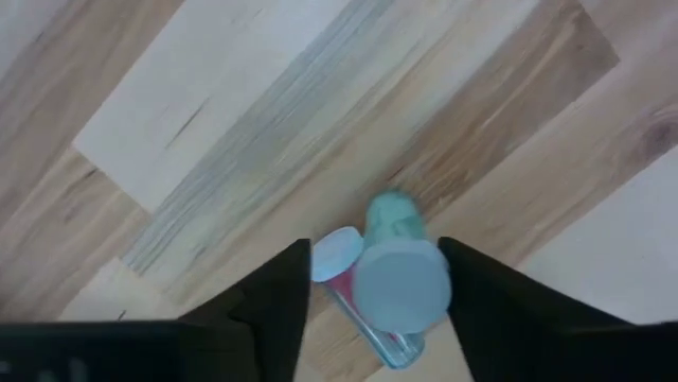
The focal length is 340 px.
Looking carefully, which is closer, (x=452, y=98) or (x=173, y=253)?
(x=452, y=98)

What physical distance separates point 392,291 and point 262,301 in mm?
38

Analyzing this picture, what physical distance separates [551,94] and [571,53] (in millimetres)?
16

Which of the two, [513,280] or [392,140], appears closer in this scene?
[513,280]

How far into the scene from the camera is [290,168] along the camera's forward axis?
0.147 metres

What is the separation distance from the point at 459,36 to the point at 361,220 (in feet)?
0.274

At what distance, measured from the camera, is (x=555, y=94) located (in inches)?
5.35

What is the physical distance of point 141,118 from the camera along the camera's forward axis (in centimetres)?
14.3

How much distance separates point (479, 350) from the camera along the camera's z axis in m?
0.080

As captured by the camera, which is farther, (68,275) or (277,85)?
(68,275)

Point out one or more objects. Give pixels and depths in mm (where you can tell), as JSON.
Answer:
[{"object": "pale cap", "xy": [400, 285], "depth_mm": 90}, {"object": "pink bottle", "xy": [344, 283]}]

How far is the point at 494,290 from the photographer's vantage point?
2.85 inches

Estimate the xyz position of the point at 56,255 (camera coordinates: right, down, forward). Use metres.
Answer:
(-0.136, 0.029, 0.162)

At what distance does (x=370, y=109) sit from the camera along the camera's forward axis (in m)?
0.140

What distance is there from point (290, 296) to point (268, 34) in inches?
4.05

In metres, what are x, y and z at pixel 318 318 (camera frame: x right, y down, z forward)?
(-0.012, 0.061, 0.167)

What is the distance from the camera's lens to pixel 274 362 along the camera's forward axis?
6.8 cm

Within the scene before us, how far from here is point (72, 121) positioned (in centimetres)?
14.4
